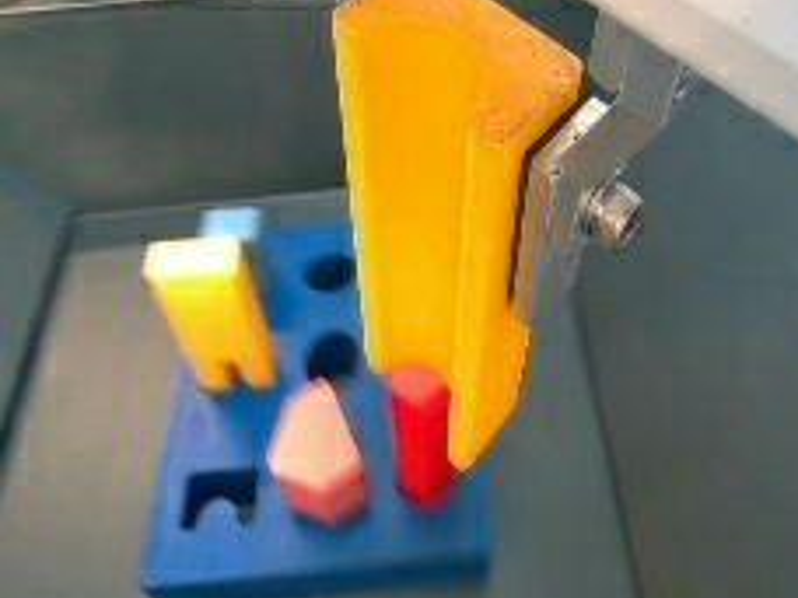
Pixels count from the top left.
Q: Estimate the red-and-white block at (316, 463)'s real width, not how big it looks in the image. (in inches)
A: It measures about 1.9 in.
